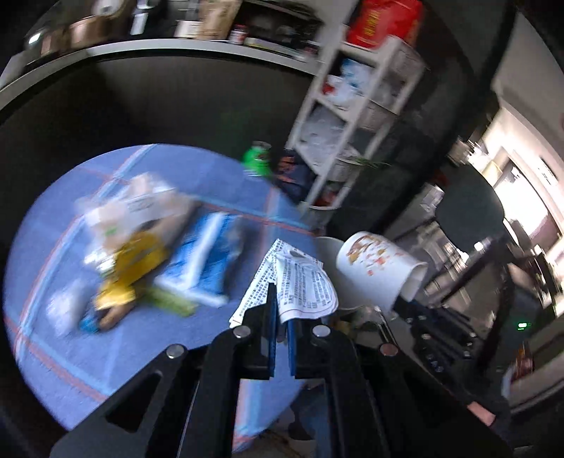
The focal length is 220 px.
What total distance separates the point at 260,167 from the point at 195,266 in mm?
781

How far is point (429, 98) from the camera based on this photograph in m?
0.585

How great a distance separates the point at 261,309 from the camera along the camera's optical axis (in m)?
0.094

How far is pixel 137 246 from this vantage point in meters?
0.220

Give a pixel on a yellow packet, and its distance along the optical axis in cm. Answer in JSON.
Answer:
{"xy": [134, 268], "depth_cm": 21.3}

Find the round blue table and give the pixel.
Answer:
(88,352)

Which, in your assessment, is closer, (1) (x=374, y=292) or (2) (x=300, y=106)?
(1) (x=374, y=292)

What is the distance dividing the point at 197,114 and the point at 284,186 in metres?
0.601

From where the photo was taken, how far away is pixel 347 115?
0.732m

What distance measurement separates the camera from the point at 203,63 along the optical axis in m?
0.727

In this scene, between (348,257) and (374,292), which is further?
(348,257)

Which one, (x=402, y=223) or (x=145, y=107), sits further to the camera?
(x=402, y=223)

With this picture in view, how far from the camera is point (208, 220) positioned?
0.279 metres

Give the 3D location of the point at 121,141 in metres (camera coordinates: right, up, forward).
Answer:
(-0.837, 0.483, 0.821)

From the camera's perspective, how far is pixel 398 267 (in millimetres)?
160

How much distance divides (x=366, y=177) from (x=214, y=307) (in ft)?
3.078

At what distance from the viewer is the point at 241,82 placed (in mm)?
879

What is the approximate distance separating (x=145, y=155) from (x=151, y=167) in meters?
0.053

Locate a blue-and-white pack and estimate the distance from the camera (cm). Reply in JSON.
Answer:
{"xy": [204, 264], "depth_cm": 24.9}

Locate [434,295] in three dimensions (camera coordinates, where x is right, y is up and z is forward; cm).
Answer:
(121.7, -49.5, 136.6)

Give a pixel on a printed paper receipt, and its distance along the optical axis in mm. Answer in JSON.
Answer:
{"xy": [300, 285], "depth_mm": 111}
